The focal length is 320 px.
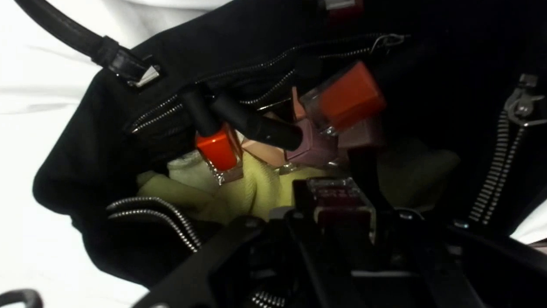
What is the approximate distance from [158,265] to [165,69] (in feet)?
0.387

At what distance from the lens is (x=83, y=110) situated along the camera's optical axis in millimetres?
186

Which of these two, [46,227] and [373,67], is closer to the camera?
[373,67]

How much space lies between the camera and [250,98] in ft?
0.755

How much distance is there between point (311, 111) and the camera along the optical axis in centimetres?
19.8

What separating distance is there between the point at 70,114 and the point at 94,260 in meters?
0.189

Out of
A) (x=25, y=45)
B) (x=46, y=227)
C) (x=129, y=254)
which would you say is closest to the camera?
(x=129, y=254)

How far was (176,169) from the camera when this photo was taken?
264mm

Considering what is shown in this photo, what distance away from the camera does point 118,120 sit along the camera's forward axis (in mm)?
209

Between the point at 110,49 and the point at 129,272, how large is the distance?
0.123 meters

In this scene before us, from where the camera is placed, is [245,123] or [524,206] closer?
[524,206]

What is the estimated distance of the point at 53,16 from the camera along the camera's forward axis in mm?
170

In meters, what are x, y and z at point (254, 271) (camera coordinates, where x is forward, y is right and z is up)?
(0.119, -0.007, -0.044)

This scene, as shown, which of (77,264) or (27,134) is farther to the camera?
(77,264)

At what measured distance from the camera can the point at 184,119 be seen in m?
0.233

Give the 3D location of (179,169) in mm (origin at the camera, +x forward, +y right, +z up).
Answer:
(265, -78, -13)

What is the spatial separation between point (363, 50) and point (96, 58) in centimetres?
15.7

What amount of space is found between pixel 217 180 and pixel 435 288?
0.644ft

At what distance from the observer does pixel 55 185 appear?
0.182m

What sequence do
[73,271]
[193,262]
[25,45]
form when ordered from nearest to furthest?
[193,262], [25,45], [73,271]

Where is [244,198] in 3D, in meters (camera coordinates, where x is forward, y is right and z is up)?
(0.238, -0.022, -0.033)

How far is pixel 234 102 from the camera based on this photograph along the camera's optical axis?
212 millimetres

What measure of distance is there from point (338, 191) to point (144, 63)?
0.137m
